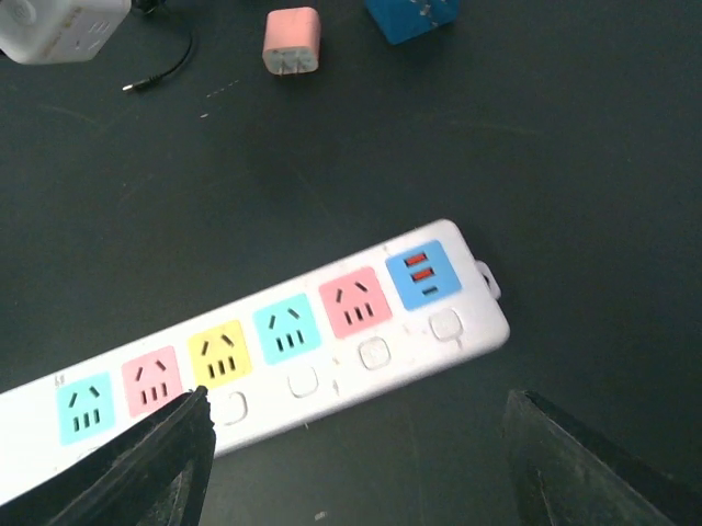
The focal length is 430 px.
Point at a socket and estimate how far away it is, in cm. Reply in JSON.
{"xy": [354, 300], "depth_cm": 24.5}
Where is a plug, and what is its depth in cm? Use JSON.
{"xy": [293, 30], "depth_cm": 33.3}
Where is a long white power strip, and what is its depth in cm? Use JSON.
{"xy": [391, 315], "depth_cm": 23.9}
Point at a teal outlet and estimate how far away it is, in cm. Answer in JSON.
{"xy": [86, 406], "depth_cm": 24.6}
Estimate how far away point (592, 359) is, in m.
0.241
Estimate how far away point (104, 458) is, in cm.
6.2
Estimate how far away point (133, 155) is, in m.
0.348
